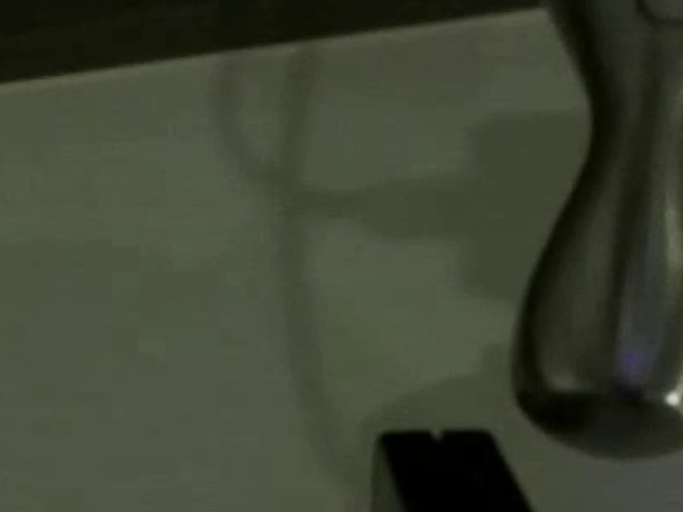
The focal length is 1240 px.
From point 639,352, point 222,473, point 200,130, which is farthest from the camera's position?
point 200,130

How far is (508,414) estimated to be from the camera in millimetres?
295

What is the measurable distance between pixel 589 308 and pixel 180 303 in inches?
6.50

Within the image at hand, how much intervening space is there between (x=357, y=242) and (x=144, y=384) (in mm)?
65

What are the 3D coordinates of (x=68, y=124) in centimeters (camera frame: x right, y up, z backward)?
(-7.5, 3.6, -33.9)

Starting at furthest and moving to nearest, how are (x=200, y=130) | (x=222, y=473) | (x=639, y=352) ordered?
1. (x=200, y=130)
2. (x=222, y=473)
3. (x=639, y=352)

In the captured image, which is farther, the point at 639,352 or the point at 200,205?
the point at 200,205

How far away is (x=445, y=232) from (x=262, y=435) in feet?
0.222

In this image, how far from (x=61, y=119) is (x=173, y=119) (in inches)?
1.25

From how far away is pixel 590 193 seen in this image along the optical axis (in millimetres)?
182

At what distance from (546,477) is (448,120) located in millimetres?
94

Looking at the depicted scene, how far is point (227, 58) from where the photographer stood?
1.110ft

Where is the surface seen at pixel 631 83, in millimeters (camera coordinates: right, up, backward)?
(42, 25, -192)

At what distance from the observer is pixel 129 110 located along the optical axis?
1.108 ft

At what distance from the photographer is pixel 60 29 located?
1.103ft

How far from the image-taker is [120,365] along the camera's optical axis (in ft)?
1.027

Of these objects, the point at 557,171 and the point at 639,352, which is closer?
the point at 639,352

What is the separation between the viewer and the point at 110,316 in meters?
0.318

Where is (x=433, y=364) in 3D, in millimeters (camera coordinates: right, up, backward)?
(22, -26, -302)

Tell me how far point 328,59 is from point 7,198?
0.308ft

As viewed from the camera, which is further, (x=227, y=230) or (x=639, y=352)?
(x=227, y=230)

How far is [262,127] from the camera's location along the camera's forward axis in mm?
330

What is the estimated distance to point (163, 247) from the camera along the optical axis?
32.3cm
